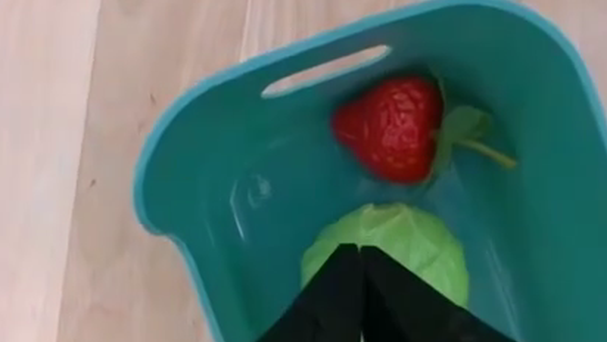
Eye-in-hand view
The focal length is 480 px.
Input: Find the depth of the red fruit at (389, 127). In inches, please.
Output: 5.3 in
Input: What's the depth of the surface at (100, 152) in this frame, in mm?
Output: 159 mm
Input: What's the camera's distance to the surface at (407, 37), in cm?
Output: 11.5 cm
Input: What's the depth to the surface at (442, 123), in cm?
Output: 13.6 cm
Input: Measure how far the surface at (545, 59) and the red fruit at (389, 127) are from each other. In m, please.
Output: 0.044 m
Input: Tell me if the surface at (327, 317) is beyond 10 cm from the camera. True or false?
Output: false
